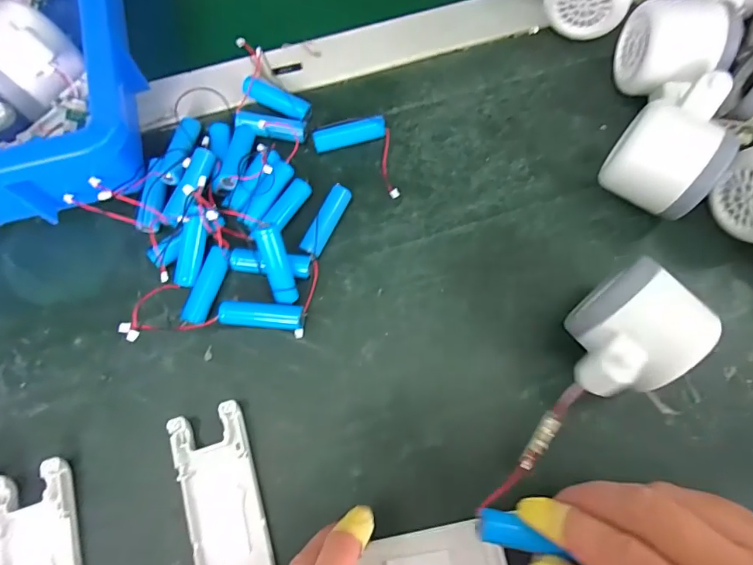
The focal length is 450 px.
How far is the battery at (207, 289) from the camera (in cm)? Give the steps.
Endpoints: (223, 248), (189, 323)
Physical size ~ 5.2 cm
Apparent size = sqrt((223 - 189)**2 + (323 - 248)**2) = 82 px
Distance = focal length * physical size / apparent size = 450 * 5.2 / 82 = 28.5 cm
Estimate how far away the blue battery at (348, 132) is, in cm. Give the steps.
Endpoints: (312, 142), (385, 124)
Physical size ~ 5.2 cm
Apparent size = sqrt((385 - 312)**2 + (142 - 124)**2) = 75 px
Distance = focal length * physical size / apparent size = 450 * 5.2 / 75 = 31.2 cm
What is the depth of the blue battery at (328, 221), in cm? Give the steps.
Endpoints: (346, 187), (307, 254)
Physical size ~ 5.1 cm
Apparent size = sqrt((346 - 307)**2 + (254 - 187)**2) = 78 px
Distance = focal length * physical size / apparent size = 450 * 5.1 / 78 = 29.4 cm
